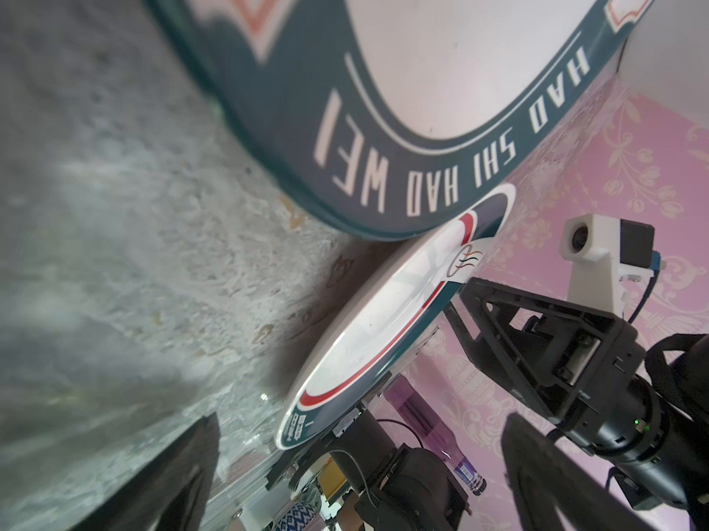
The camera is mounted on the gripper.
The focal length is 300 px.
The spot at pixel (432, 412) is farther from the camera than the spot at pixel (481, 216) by 15.0 inches.
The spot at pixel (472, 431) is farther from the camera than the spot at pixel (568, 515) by 21.0 inches.
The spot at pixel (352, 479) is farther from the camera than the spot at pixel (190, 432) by 9.1 inches.
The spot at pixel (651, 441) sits 7.4 inches from the camera.
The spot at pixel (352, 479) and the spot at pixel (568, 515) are 11.8 inches apart.
